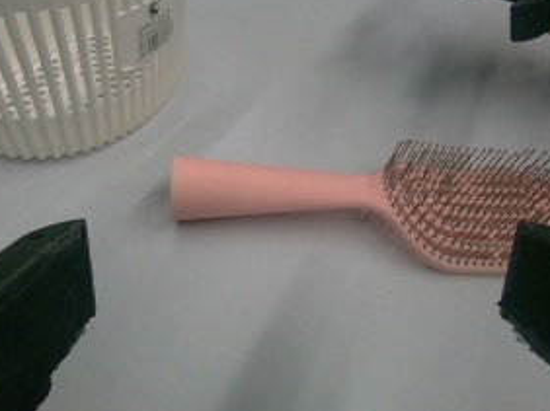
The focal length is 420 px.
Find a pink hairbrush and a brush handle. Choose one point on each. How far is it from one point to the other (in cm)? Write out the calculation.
Pink hairbrush: pixel (453, 195), depth ≈ 22.5 cm
Brush handle: pixel (221, 189), depth ≈ 19.3 cm
Offset across the image ≈ 12.1 cm
Depth offset = 22.5 - 19.3 = 3.2 cm
Distance = √(offset across the image² + depth offset²) = √(12.1² + 3.2²) = 12.5 cm
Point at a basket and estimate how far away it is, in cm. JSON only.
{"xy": [36, 55], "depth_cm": 18.6}
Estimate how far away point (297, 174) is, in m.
0.20
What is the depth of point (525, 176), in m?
0.24
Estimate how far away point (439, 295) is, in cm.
20.0
